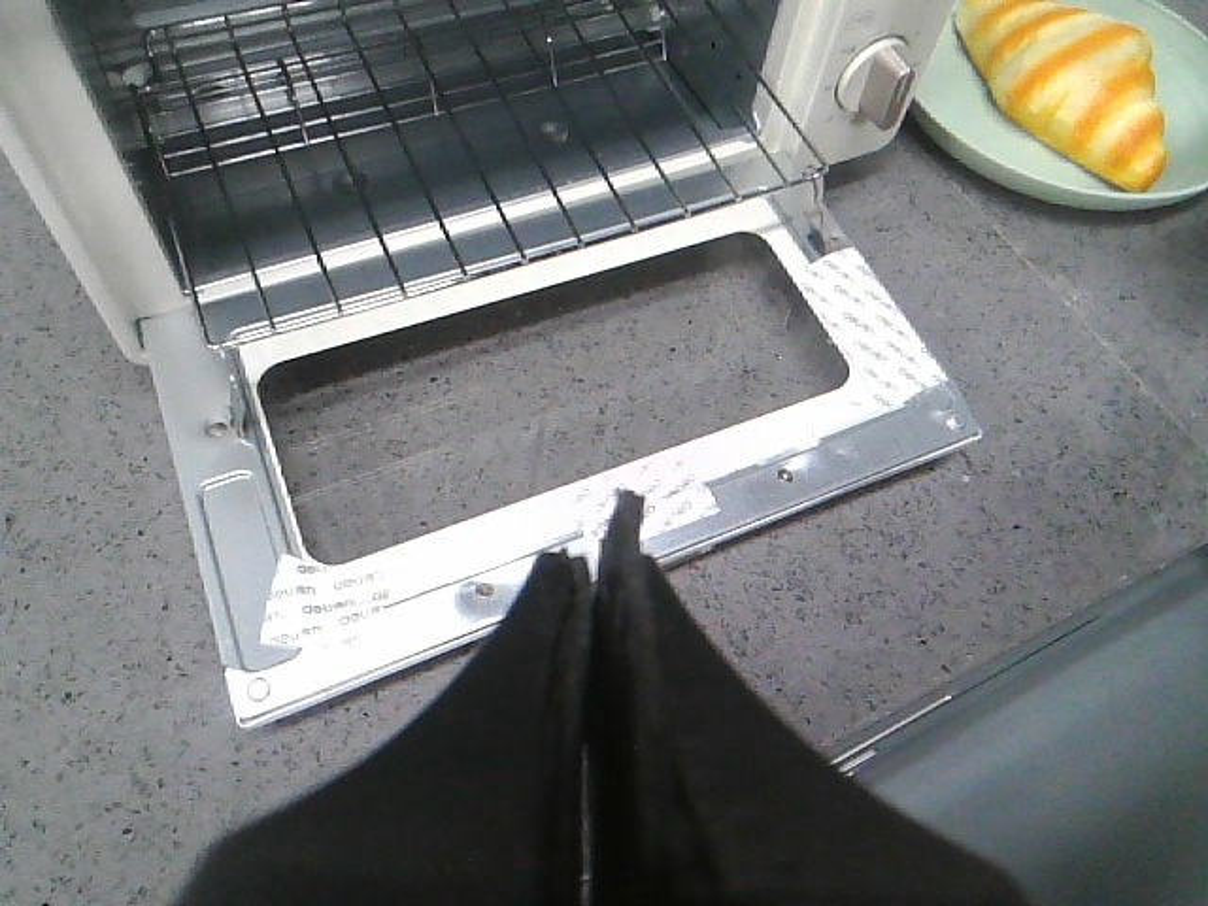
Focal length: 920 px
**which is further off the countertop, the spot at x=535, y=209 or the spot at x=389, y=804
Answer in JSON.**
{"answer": "spot at x=389, y=804"}

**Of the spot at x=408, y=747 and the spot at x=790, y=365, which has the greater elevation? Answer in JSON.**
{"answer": "spot at x=408, y=747"}

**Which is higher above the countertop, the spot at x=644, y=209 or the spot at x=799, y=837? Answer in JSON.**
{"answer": "spot at x=799, y=837"}

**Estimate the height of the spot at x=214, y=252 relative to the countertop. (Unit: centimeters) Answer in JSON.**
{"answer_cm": 4.5}

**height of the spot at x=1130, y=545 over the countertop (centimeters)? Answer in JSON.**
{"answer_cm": 0.0}

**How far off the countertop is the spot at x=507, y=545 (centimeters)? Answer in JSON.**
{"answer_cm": 3.4}

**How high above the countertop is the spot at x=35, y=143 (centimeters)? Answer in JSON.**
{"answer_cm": 13.5}

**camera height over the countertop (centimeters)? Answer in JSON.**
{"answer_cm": 33.1}

